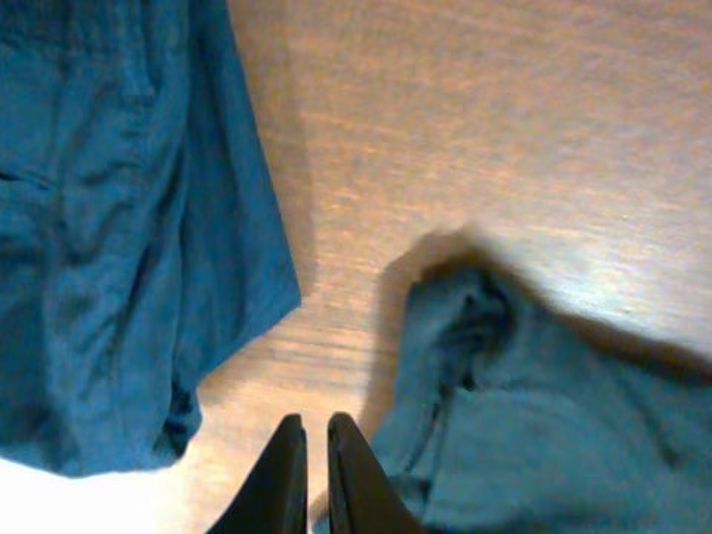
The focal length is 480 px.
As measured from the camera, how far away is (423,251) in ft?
0.72

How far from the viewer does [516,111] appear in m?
0.20

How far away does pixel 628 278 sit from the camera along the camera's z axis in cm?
22.5

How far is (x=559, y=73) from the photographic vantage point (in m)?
0.20

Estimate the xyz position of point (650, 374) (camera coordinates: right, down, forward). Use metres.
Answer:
(0.135, 0.050, 0.230)

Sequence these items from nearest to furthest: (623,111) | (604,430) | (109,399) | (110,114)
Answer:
1. (110,114)
2. (109,399)
3. (623,111)
4. (604,430)

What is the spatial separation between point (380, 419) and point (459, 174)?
12.7 cm

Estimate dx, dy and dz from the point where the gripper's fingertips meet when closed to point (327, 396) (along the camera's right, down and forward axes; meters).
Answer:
(-0.007, 0.031, 0.147)

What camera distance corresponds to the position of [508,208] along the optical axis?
213 millimetres

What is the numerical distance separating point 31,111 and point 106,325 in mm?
87

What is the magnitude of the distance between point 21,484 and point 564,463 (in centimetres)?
29.2

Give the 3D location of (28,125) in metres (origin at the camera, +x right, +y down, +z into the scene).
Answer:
(-0.127, -0.055, 0.177)

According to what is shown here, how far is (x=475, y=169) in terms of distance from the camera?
20.8 cm

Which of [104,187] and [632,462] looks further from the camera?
[632,462]

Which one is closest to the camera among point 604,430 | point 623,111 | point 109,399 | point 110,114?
point 110,114

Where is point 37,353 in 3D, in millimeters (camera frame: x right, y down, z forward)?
(-136, 37, 195)

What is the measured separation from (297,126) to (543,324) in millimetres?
132

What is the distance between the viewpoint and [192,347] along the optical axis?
0.20m

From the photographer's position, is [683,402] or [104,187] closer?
[104,187]

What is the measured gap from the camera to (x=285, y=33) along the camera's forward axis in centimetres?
18.8

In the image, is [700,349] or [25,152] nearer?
[25,152]

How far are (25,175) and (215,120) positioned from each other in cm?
8.3

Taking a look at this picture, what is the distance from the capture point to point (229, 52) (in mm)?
173

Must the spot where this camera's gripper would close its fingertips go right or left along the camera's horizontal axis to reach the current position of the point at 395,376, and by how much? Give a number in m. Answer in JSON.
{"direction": "right", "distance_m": 0.027}

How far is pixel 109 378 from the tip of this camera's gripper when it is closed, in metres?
0.12

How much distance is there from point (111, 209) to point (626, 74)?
0.20 m

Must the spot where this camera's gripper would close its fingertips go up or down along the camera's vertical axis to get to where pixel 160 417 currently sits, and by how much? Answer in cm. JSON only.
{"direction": "down", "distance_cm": 2.6}
